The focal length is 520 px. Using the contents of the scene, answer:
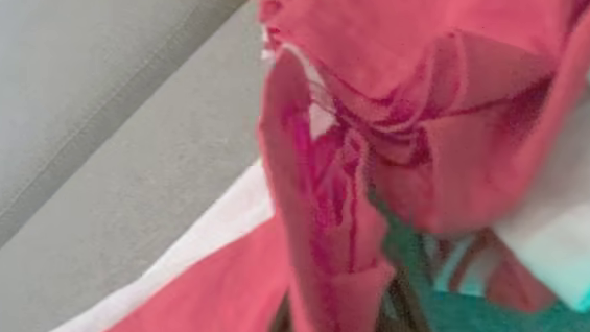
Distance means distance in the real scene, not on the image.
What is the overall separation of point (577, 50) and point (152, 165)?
0.716 feet

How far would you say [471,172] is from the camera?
10.9cm

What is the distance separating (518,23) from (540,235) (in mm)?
49

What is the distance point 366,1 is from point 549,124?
0.08 meters

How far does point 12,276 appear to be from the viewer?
320 mm

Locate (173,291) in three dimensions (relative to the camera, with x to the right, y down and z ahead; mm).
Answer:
(-36, 38, 157)

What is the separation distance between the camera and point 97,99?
544mm

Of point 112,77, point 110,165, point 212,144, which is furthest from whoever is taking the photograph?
point 112,77

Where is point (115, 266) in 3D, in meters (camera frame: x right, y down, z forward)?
(-0.081, 0.046, 0.238)

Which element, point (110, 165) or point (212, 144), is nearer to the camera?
point (212, 144)

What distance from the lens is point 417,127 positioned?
0.403 ft

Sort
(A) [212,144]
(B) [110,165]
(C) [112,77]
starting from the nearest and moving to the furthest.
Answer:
(A) [212,144] < (B) [110,165] < (C) [112,77]

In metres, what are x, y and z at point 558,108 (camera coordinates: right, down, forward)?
(0.054, -0.012, 0.103)

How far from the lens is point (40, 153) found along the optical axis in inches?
21.89

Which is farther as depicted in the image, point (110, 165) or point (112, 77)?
point (112, 77)

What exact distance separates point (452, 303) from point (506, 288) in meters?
0.02

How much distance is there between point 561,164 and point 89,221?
0.25 metres

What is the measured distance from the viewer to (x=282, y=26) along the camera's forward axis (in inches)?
6.52

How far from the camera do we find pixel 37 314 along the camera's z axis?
260 millimetres

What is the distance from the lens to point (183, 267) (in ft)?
0.53

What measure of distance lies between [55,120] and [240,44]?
0.34m

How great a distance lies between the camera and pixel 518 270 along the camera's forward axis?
112mm
